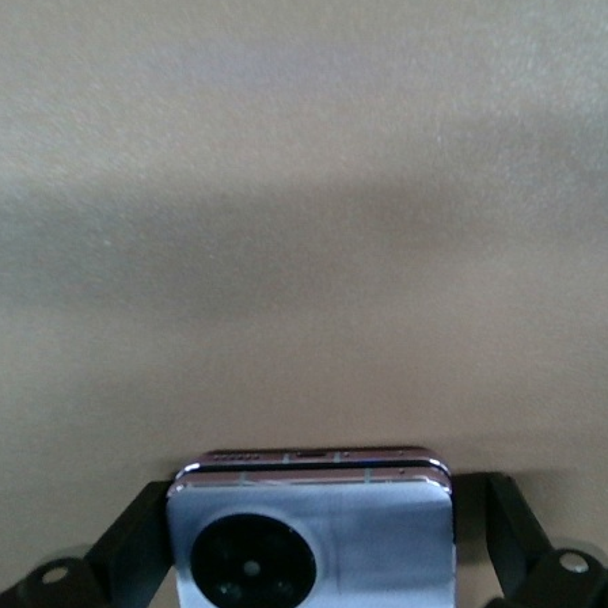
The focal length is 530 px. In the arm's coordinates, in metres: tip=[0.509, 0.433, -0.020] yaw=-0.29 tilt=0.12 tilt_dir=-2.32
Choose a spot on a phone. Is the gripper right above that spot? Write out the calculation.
Phone: pixel (311, 544)
Going straight down, the gripper lands at: (332, 487)
Gap right in the image ~ -0.001 m
Gap up in the image ~ 0.007 m (as if seen from straight overhead; perspective puts the point's pixel below the landing spot)
Image right, in the arm's axes = (cos(yaw), sin(yaw)) = (cos(-0.29), sin(-0.29)) = (0.958, -0.286)
Image up, in the arm's axes = (-sin(yaw), cos(yaw)) = (0.286, 0.958)
Move = gap right * image right + gap up * image up = -0.001 * (0.958, -0.286) + 0.007 * (0.286, 0.958) = (0.001, 0.007) m
Target = tip + move = (0.509, 0.433) + (0.001, 0.007) = (0.510, 0.440) m
Distance to move = sqrt(0.001**2 + 0.007**2) = 0.007 m
Lined up (within 0.02 m)? 0.007 < 0.02, so yes
